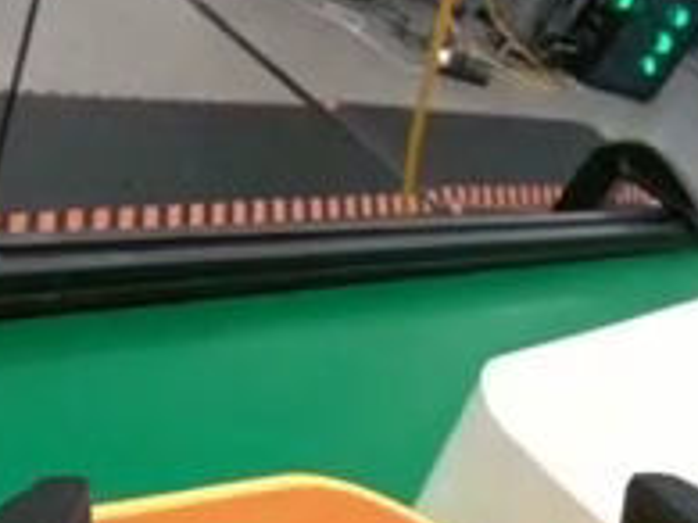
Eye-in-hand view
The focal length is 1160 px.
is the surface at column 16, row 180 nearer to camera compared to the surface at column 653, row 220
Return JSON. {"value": false}
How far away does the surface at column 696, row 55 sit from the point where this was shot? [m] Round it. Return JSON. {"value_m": 5.5}
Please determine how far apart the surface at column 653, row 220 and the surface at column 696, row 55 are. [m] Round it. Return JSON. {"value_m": 5.1}
